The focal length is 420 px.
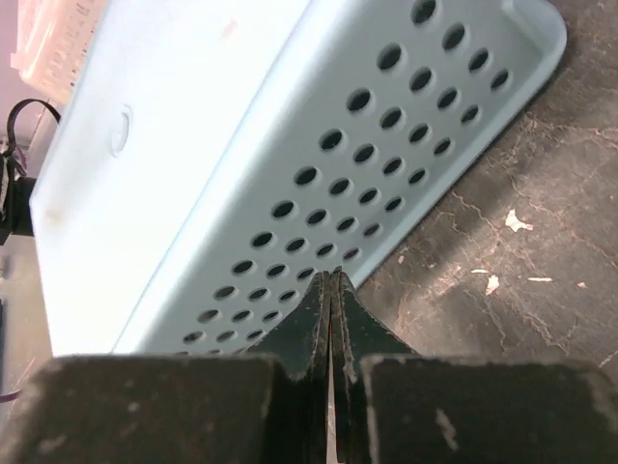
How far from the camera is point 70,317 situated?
0.223 m

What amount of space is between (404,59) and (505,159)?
0.066m

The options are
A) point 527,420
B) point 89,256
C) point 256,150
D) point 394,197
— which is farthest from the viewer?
point 89,256

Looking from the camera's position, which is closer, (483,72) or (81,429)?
(81,429)

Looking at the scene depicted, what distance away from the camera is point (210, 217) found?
0.137 m

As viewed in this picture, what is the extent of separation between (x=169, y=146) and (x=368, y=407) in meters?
0.153

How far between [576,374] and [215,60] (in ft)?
0.481

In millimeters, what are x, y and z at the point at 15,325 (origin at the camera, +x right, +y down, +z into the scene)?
(-446, 142, 661)

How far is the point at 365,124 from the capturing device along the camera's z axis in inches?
5.04

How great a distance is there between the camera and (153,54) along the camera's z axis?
0.188 m

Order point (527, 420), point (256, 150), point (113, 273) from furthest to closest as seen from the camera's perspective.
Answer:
point (113, 273) → point (256, 150) → point (527, 420)

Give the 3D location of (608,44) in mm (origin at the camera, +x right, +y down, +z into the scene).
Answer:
(102, -64, 135)

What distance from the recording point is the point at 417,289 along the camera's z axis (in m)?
0.176

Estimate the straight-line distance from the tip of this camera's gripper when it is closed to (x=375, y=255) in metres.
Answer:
0.040

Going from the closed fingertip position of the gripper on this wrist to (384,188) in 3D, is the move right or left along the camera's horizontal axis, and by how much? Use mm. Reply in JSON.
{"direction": "right", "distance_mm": 20}

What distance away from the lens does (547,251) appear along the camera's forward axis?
141 mm

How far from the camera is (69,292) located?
230mm

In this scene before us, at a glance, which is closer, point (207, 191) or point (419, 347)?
point (207, 191)

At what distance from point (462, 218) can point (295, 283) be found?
7.3 centimetres

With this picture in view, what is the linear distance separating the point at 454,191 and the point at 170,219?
0.113 metres

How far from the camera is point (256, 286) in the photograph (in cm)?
16.7

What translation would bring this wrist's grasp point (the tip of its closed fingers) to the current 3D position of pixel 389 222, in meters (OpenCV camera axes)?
(0.025, -0.021, 0.021)

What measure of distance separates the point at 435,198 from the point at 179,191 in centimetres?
10.0

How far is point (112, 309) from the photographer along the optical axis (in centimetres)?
18.8

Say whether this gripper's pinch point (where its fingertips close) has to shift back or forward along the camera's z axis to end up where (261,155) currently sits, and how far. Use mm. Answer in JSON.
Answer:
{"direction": "back", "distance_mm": 25}

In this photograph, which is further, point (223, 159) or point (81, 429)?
point (223, 159)

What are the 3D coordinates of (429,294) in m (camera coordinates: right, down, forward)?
(0.051, 0.026, 0.172)
